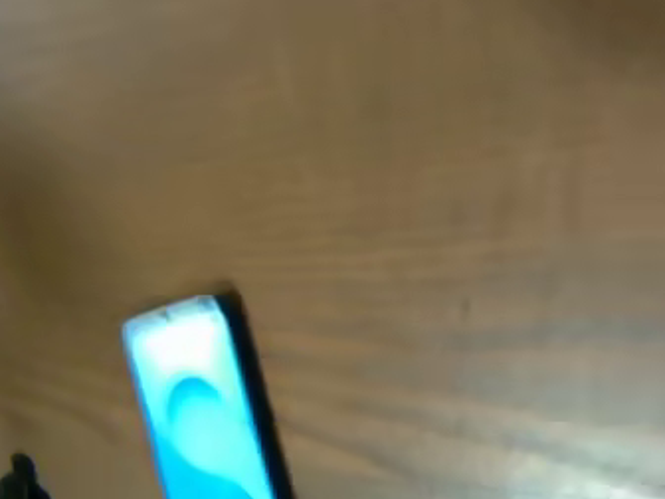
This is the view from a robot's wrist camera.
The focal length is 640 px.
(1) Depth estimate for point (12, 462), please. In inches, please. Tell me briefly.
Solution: The distance between the lens and point (12, 462) is 15.6 inches.
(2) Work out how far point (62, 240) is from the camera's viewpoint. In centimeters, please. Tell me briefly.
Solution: The distance from the camera to point (62, 240) is 35.7 centimeters.
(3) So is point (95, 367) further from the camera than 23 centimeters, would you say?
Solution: yep
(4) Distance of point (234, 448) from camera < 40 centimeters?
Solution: yep
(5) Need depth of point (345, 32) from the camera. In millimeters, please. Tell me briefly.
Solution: The depth of point (345, 32) is 246 millimeters.
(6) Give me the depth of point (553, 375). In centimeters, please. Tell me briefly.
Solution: Seen from the camera, point (553, 375) lies at a depth of 21.0 centimeters.
